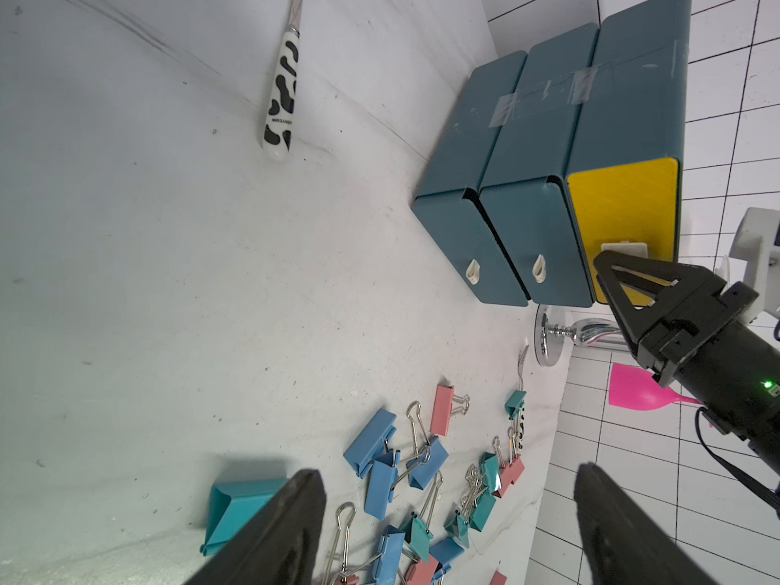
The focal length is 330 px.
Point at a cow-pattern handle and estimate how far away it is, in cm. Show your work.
Position in the image: (279, 123)
Edge pixels: (274, 160), (291, 30)
Size in pixels = sqrt((291 - 274)^2 + (160 - 30)^2) = 131 px
Actual size: about 8.5 cm
Distance = focal length * actual size / size in pixels = 330 * 8.5 / 131 = 21.4 cm
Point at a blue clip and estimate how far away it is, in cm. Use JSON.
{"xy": [366, 447], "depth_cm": 28.3}
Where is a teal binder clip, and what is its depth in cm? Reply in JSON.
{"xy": [236, 500], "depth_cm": 19.0}
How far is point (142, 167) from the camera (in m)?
0.17
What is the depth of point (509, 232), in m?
0.31
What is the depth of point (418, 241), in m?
0.35
